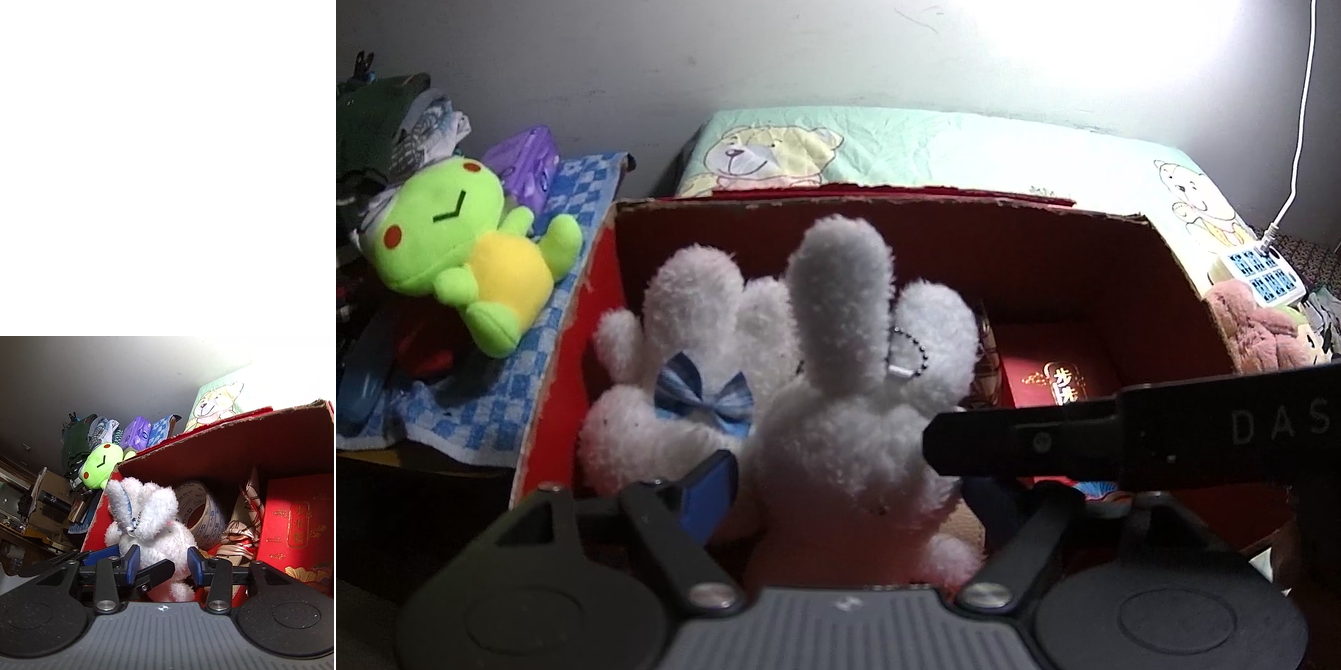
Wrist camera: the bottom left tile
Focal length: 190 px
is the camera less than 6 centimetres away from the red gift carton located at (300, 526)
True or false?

false

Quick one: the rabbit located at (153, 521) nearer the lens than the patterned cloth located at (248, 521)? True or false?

true

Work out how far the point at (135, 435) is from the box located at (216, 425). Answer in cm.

~45.4 centimetres

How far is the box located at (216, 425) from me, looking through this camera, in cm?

~16.9 centimetres

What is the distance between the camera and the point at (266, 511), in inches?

~7.2 inches

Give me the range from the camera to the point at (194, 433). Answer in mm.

~188 millimetres

